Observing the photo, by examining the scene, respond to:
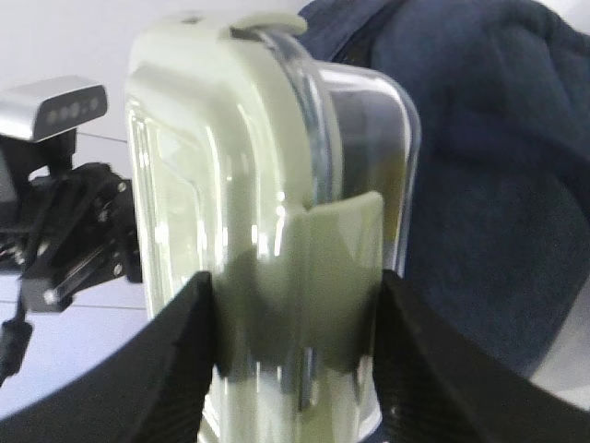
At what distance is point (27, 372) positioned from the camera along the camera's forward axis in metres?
1.013

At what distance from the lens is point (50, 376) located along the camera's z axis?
1.030m

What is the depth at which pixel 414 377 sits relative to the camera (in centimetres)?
8.2

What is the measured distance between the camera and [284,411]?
0.341ft

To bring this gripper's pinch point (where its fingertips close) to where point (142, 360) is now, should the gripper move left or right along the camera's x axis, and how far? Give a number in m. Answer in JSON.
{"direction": "left", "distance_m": 0.025}

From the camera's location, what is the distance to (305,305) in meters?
0.092

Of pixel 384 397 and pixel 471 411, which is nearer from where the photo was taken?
pixel 471 411

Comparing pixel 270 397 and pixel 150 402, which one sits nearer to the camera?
pixel 150 402

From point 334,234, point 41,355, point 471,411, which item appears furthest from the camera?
point 41,355

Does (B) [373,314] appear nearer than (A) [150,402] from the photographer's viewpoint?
No

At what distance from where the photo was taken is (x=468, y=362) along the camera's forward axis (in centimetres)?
7.7

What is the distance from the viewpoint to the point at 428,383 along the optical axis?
74mm

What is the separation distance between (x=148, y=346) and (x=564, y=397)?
30.6 centimetres

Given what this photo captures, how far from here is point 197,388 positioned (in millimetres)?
94

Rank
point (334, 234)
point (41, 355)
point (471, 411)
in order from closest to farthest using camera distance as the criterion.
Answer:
point (471, 411)
point (334, 234)
point (41, 355)

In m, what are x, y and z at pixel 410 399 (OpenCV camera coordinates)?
(0.021, 0.036, 0.084)

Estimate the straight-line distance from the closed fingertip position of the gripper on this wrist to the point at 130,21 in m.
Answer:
0.778

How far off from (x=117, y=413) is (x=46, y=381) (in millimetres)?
1174

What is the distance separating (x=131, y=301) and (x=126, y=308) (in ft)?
0.070

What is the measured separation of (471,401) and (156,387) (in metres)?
0.046

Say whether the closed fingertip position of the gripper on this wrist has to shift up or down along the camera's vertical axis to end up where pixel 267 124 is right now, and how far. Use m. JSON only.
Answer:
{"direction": "up", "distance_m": 0.042}

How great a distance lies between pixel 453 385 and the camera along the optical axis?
0.227 feet

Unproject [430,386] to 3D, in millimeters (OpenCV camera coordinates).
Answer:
(21, 29, 73)

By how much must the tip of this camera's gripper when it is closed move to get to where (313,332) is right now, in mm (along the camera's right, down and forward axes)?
(5, 1, -27)

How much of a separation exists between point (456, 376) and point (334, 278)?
0.029 metres

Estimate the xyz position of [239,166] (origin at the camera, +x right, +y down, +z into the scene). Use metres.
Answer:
(-0.012, -0.008, 0.095)
